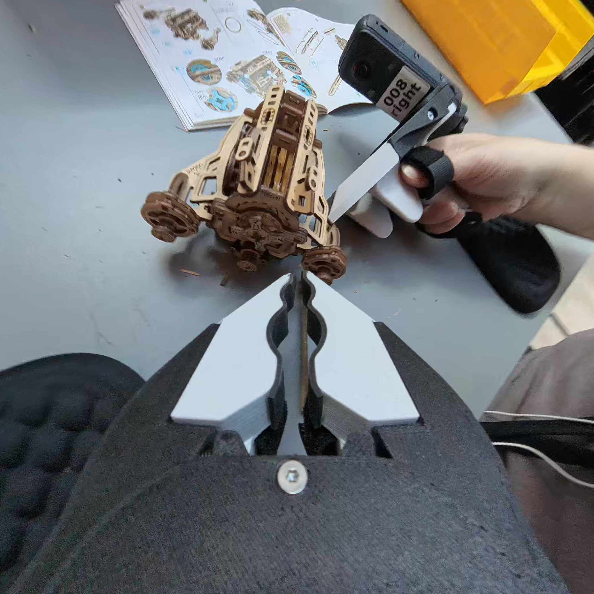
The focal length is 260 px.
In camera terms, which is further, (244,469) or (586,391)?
(586,391)

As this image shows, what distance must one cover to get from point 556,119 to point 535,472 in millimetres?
2166

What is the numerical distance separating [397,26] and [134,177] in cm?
49.3

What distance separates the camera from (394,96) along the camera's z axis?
234 mm

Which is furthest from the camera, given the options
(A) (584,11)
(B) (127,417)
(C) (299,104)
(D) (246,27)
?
(A) (584,11)

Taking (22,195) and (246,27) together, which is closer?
(22,195)

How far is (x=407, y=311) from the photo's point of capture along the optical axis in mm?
232

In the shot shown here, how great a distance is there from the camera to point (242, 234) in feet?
0.504

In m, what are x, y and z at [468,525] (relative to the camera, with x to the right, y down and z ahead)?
(0.029, 0.039, 0.043)

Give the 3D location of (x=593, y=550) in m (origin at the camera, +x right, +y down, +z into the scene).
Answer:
(0.167, 0.142, 0.141)

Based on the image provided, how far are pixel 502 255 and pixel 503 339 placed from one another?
90 millimetres

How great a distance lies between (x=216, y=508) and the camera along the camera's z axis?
46 mm

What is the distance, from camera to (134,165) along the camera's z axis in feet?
0.619

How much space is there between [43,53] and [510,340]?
47.4 cm

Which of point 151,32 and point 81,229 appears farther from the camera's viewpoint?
point 151,32

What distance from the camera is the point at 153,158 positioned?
19.5 centimetres

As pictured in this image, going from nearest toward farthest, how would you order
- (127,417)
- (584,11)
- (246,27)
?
(127,417) < (246,27) < (584,11)

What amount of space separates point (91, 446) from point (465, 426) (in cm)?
14.9

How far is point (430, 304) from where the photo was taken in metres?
0.244

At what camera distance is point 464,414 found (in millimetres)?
64

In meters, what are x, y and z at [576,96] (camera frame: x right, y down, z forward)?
(1.679, -1.199, 1.515)

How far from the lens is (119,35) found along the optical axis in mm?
222

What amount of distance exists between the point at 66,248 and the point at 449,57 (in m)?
0.598
